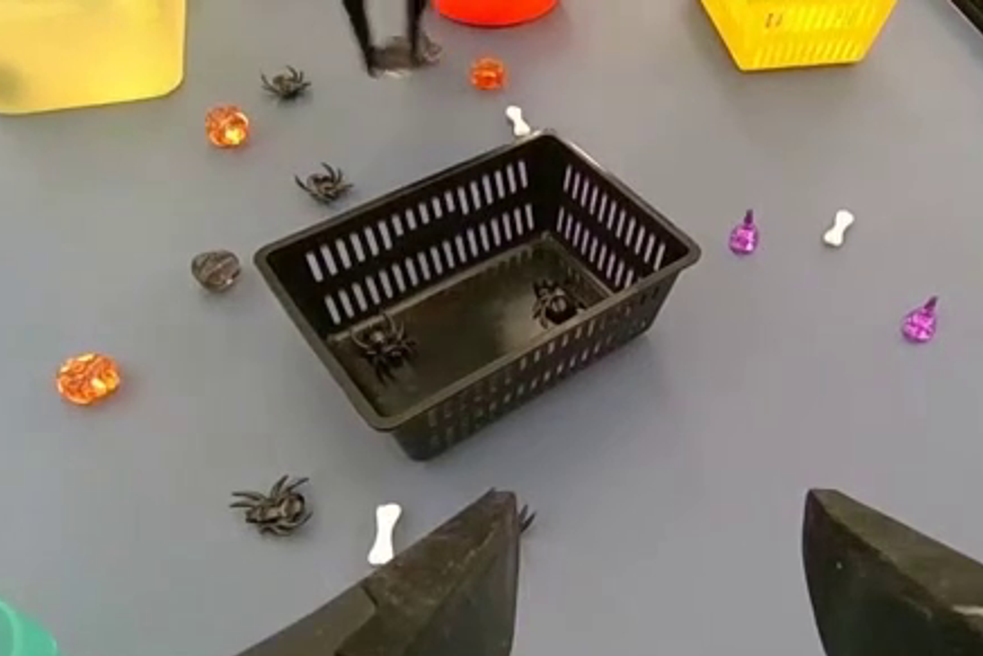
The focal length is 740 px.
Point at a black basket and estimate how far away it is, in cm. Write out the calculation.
Location: (434, 258)
Edge pixels: (430, 178), (552, 384)
Apparent span = √((552 − 430)² + (384 − 178)²) = 239 px
True span ≈ 11.0 cm
Distance from the camera = focal length × true span / apparent span = 740 × 11.0 / 239 = 34.1 cm
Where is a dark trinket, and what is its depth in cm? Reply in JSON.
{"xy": [323, 183], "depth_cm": 40.6}
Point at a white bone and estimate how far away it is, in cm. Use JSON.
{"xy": [388, 515], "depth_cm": 28.9}
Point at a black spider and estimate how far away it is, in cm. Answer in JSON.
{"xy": [278, 515], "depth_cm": 28.8}
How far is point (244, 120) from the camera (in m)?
0.430
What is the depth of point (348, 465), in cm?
30.6
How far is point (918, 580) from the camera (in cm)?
7.7
